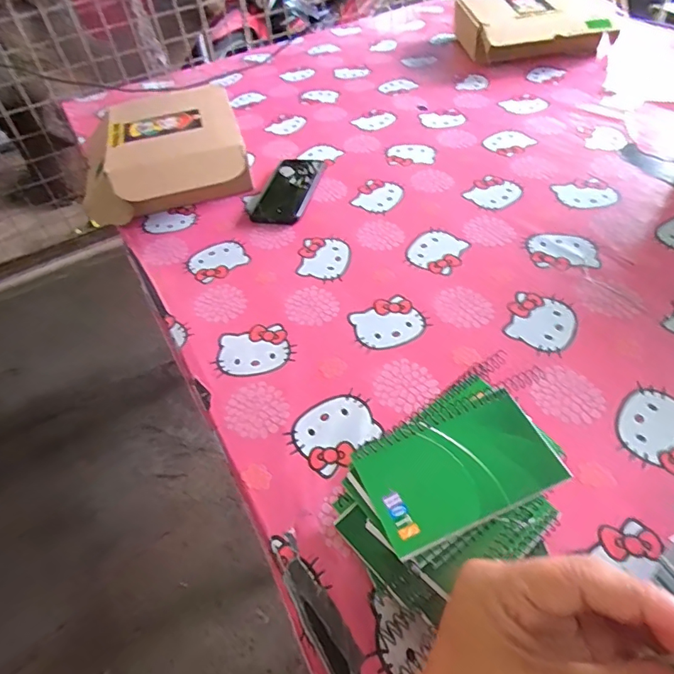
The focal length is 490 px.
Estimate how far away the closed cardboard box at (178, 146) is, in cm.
80.8
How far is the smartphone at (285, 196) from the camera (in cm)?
76.4
